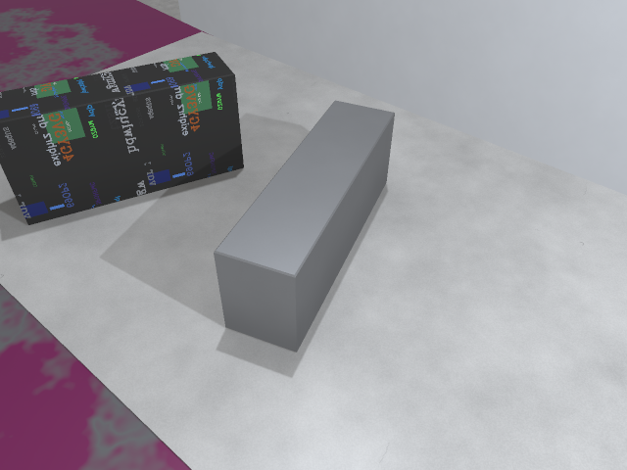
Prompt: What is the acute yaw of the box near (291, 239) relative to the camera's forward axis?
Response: 22 degrees.

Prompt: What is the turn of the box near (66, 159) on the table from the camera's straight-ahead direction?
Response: 63 degrees.

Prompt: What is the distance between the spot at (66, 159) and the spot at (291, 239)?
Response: 6.8 inches.

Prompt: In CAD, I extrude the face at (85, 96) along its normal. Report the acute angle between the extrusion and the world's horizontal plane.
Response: 90 degrees.

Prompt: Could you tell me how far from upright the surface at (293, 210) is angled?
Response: 90 degrees.

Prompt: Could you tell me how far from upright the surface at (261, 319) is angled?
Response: 0 degrees.

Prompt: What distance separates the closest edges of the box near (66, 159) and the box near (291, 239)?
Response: 2.5 inches.

